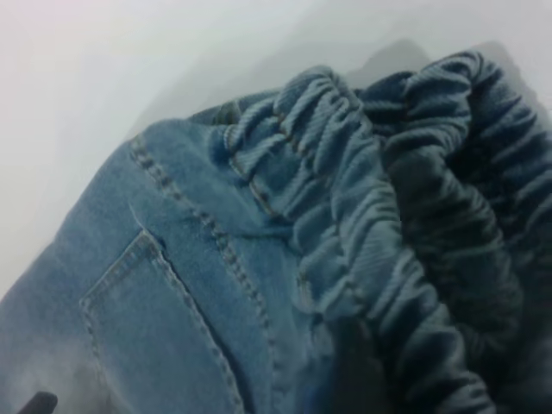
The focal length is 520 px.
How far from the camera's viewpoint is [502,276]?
0.142 meters

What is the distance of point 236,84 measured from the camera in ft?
0.692

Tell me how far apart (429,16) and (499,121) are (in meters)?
0.037

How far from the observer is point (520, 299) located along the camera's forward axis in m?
0.141

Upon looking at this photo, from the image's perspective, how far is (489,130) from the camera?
5.60 inches

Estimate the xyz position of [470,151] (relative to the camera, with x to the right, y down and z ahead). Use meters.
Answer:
(0.055, -0.017, 0.146)

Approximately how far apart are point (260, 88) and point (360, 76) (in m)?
0.046

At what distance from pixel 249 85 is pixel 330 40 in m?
0.042

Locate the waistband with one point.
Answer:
[345,172]

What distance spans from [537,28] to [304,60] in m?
0.077

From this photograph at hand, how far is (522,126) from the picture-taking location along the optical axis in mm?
138

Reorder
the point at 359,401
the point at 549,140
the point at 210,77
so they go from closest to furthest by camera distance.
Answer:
the point at 359,401
the point at 549,140
the point at 210,77

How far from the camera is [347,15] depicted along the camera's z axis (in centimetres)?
16.9

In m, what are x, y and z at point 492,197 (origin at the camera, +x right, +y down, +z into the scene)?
(0.061, -0.004, 0.146)

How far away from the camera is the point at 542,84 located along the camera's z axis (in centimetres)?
13.8

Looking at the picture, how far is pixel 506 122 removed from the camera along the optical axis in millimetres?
140

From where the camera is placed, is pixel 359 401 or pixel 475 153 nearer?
pixel 359 401

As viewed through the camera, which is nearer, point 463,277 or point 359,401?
point 359,401
